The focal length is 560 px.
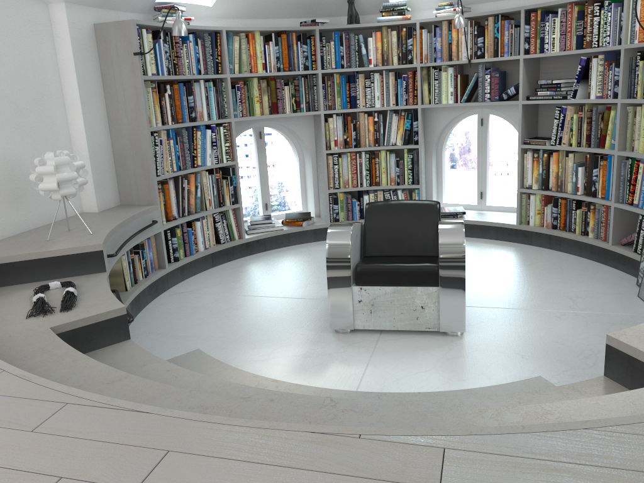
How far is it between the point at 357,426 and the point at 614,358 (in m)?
1.09

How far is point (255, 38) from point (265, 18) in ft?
1.39

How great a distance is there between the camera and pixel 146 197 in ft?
14.2

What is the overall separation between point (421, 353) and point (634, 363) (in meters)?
1.30

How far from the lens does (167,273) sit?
445 cm

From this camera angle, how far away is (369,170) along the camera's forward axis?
554 centimetres

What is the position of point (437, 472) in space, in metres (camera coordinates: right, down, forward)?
(0.24, 0.52, 1.16)

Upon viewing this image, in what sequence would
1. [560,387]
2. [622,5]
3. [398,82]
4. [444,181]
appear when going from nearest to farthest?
[560,387]
[622,5]
[398,82]
[444,181]

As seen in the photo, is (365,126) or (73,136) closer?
(73,136)

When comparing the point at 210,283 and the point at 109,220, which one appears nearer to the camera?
the point at 109,220

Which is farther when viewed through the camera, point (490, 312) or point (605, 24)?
point (605, 24)

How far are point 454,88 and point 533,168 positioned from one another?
105cm

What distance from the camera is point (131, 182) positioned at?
4339 millimetres

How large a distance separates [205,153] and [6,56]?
169 centimetres

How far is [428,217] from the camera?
3707mm

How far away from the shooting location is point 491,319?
3545mm

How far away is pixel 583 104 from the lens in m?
4.72

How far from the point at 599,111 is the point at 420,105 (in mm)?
1571

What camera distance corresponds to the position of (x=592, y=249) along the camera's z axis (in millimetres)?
4514

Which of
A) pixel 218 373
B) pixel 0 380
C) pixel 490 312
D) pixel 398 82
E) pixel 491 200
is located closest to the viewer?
pixel 0 380

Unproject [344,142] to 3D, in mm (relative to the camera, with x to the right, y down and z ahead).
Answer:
(225, -808, 5471)

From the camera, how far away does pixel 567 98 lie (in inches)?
177

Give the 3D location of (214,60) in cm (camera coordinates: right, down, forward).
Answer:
(-93, -142, 482)
